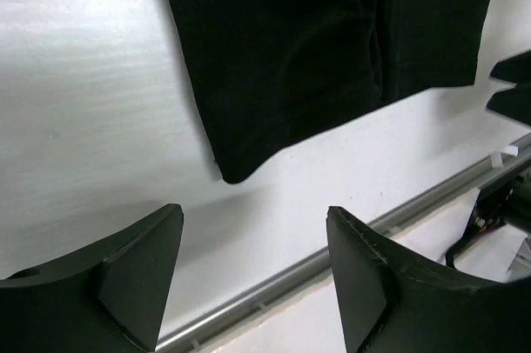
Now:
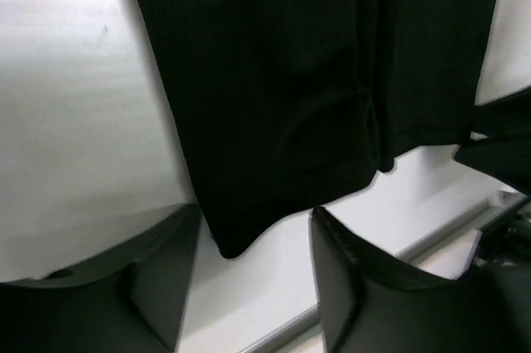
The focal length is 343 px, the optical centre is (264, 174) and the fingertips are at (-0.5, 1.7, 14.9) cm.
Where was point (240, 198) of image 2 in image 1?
[244, 124]
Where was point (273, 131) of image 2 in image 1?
[277, 57]
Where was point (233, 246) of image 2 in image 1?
[236, 171]
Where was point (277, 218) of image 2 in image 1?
[279, 148]
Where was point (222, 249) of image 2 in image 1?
[225, 174]
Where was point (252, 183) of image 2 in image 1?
[256, 110]
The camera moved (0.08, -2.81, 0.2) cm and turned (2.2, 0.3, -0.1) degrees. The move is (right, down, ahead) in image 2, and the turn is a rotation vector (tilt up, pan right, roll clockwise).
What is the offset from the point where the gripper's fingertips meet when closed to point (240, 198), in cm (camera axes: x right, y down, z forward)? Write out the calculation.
In image 1: (244, 124)
Lens distortion: small
Corrected for the turn = (244, 124) rotated by (-2.2, -0.3, 0.1) degrees = (242, 137)
Disparity in y = 137 - 198 = -61 px
Pixels from centre = 137 - 174 = -37 px
Depth = (focal length * move down - pixels from centre * move ahead) / disparity = (343 * (-2.81) - (-37) * 0.2) / (-61) = (-963.83 - (-7.4)) / (-61) = -956.43 / (-61) = 15.7 cm
Right of the camera = (x - centre x) * depth / focal length = (240 - 264) * 15.7 / 343 = -1.1 cm
Down from the camera = (y - centre y) * depth / focal length = (198 - 174) * 15.7 / 343 = 1.1 cm
From the fingertips = (right, down, depth) - fingertips = (-1.1, 1.1, 15.7) - (-0.5, 1.7, 14.9) = (-0.6, -0.6, 0.8) cm
Between the fingers? maybe
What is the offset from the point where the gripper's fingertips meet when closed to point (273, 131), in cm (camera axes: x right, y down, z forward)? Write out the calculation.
In image 1: (277, 57)
Lens distortion: small
Corrected for the turn = (277, 57) rotated by (-2.2, -0.3, 0.1) degrees = (275, 72)
Disparity in y = 72 - 131 = -59 px
Pixels from centre = 72 - 174 = -102 px
Depth = (focal length * move down - pixels from centre * move ahead) / disparity = (343 * (-2.81) - (-102) * 0.2) / (-59) = (-963.83 - (-20.4)) / (-59) = -943.43 / (-59) = 16.0 cm
Right of the camera = (x - centre x) * depth / focal length = (273 - 264) * 16.0 / 343 = 0.4 cm
Down from the camera = (y - centre y) * depth / focal length = (131 - 174) * 16.0 / 343 = -2.0 cm
From the fingertips = (right, down, depth) - fingertips = (0.4, -2.0, 16.0) - (-0.5, 1.7, 14.9) = (0.9, -3.7, 1.1) cm
Between the fingers? no
